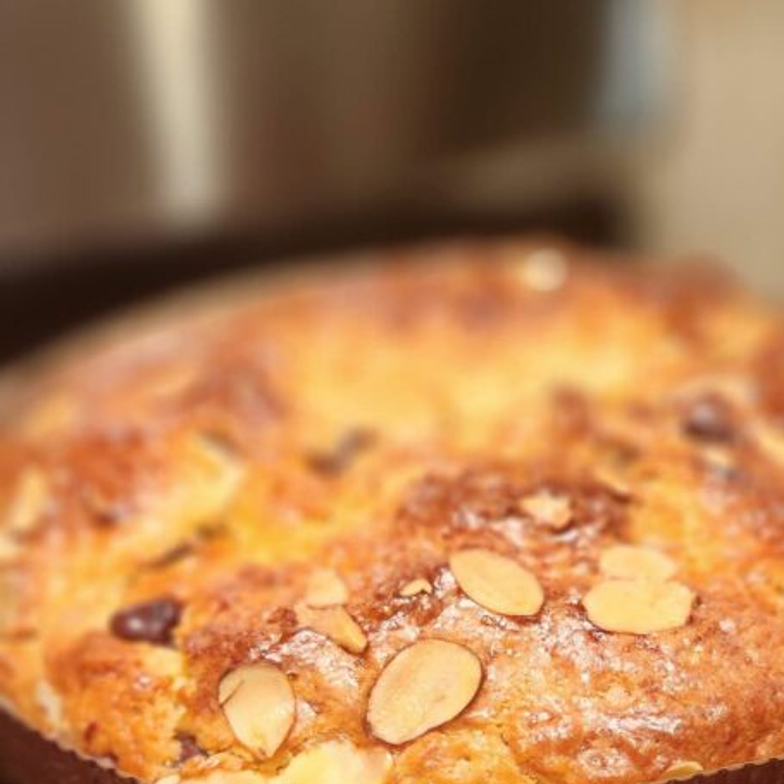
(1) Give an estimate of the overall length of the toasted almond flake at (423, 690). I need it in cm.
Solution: 1.9 centimetres
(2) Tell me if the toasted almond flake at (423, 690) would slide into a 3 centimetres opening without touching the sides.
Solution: yes
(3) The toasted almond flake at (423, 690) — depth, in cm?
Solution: 35.3 centimetres
